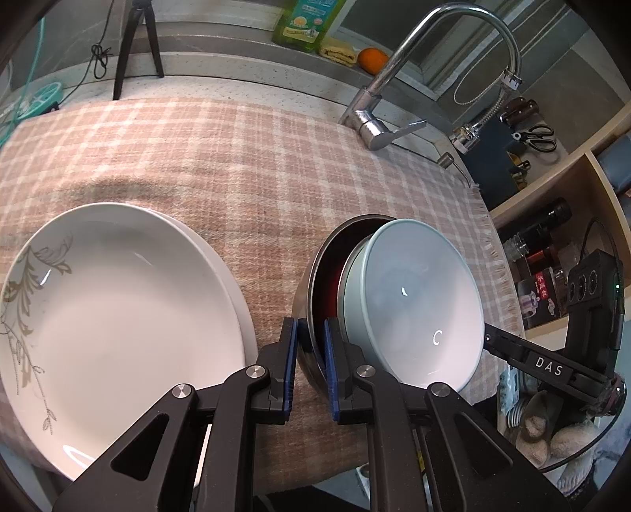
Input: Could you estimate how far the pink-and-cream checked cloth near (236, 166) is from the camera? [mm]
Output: 221
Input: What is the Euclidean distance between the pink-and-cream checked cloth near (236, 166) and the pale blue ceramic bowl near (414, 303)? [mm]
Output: 202
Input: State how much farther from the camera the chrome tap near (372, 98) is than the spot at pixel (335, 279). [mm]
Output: 151
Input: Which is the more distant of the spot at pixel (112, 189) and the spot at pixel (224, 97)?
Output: spot at pixel (224, 97)
